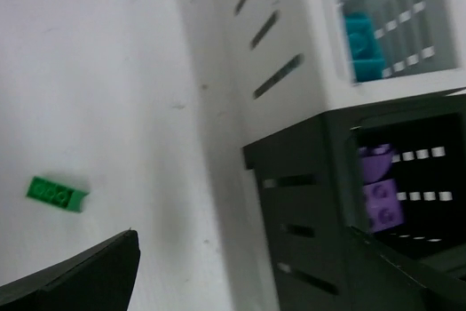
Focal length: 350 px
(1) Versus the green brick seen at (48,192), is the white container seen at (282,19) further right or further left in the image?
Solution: right
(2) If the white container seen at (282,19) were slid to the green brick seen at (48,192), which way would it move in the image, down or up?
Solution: down
